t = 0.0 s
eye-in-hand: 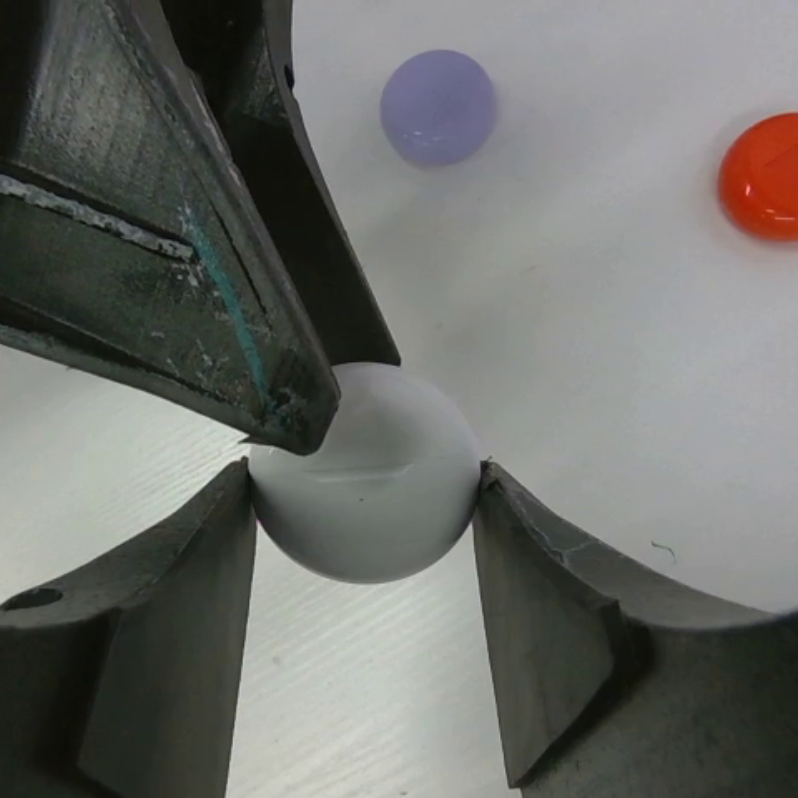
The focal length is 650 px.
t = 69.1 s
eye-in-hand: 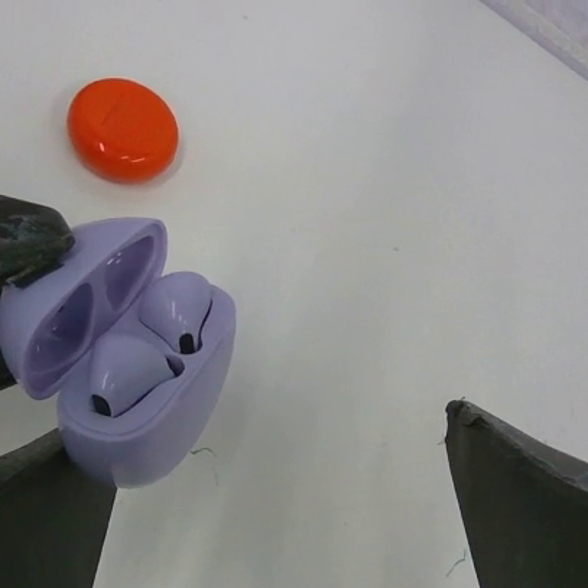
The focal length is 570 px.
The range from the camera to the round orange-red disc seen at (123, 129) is 24.8 cm.
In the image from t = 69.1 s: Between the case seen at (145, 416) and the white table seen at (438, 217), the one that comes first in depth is the case.
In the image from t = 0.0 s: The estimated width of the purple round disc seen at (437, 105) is 4.9 cm.
